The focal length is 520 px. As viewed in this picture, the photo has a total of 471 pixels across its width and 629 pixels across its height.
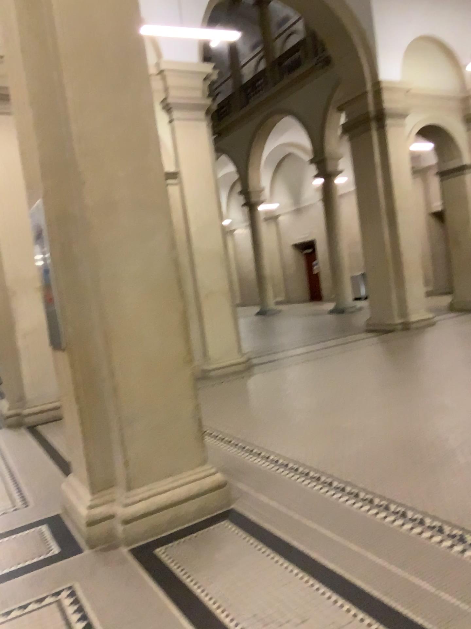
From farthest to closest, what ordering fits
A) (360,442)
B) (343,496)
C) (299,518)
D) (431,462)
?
(360,442) → (431,462) → (343,496) → (299,518)

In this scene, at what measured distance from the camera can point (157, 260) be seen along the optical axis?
3254 mm

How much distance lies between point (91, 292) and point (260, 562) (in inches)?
70.9

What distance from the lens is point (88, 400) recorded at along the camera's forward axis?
325 cm

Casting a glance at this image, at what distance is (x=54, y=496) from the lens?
393cm

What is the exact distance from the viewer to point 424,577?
2287 mm

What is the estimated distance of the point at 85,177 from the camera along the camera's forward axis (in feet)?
10.00

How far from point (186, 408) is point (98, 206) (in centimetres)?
137

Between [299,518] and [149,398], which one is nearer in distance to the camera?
[299,518]

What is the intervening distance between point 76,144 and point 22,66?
58cm

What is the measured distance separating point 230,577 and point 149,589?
39cm

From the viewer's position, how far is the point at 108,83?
122 inches

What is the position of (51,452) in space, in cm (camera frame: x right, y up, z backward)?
(-174, -137, -489)

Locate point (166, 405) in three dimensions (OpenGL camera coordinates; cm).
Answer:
(-43, -62, -326)

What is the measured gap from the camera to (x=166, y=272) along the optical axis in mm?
3285

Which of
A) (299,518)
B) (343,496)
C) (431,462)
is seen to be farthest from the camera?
(431,462)

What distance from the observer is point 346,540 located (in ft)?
8.79

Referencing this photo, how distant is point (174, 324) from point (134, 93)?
4.75 ft

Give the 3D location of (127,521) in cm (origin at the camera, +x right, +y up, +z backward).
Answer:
(-64, -128, -309)

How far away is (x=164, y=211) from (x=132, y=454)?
154 centimetres

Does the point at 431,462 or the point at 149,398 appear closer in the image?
the point at 149,398

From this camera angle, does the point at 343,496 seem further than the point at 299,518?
Yes

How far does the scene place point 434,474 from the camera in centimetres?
335
